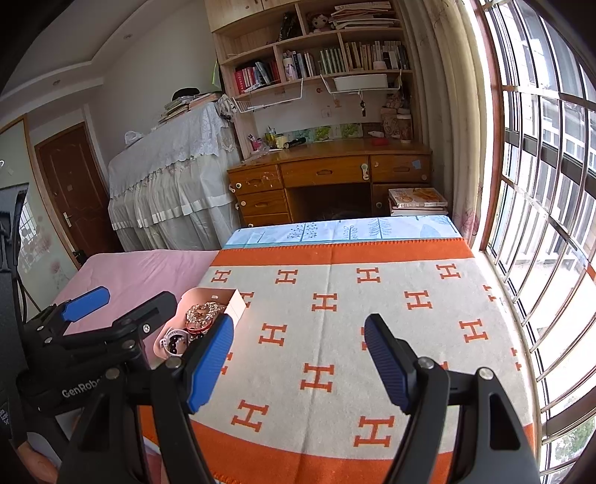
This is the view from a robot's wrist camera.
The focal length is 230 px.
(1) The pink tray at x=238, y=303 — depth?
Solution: 420 mm
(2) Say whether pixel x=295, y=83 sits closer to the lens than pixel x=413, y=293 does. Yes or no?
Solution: no
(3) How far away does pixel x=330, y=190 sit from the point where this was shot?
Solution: 1523 mm
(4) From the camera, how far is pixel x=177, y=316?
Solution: 408 mm
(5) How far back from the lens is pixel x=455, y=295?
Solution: 346 mm
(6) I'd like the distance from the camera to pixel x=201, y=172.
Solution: 1269 mm
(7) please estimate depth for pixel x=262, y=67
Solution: 1132 mm
